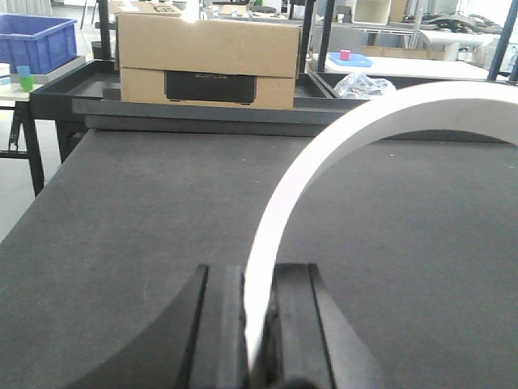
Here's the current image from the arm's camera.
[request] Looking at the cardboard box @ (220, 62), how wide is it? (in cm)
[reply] My estimate is 21.3 centimeters.
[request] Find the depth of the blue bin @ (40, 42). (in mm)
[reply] That's 1553 millimeters.
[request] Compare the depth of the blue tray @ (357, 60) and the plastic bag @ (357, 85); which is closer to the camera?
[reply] The plastic bag.
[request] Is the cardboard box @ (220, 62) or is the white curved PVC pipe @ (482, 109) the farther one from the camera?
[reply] The cardboard box sits farther back.
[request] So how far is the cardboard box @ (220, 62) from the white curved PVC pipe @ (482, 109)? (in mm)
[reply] Approximately 951 millimeters.
